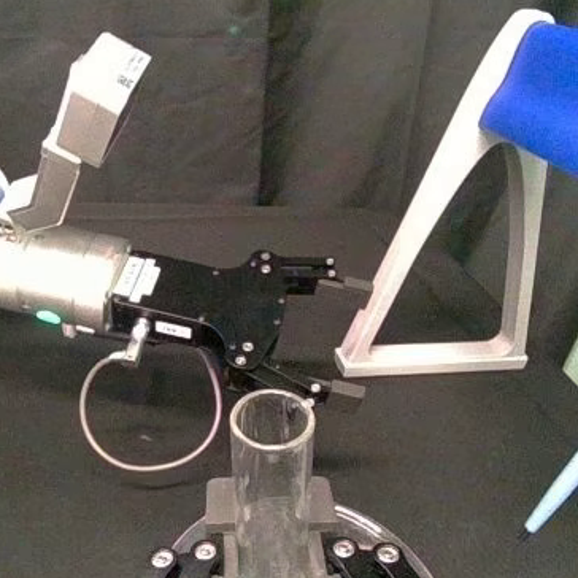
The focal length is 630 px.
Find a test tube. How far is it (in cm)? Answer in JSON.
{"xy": [270, 420], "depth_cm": 13.4}
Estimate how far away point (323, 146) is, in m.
0.809
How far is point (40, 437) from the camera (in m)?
0.424
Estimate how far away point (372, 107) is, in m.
0.783
